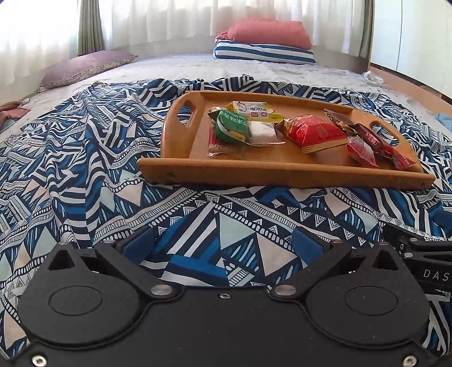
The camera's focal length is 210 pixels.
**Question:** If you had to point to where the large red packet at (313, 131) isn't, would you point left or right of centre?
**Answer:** left

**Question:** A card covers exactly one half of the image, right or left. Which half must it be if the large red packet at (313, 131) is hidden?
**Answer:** right

